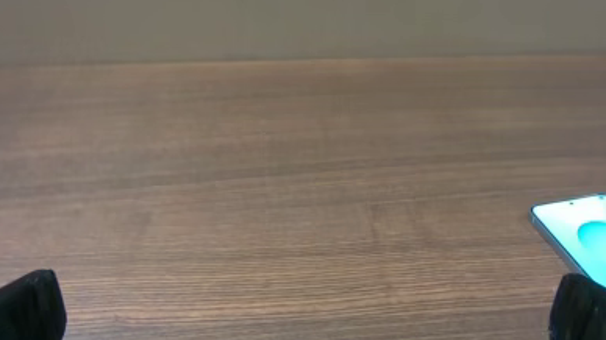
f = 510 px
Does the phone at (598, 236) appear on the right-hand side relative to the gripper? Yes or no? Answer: yes
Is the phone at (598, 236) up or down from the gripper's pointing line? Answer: down
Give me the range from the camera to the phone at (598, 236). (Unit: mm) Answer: 343 mm
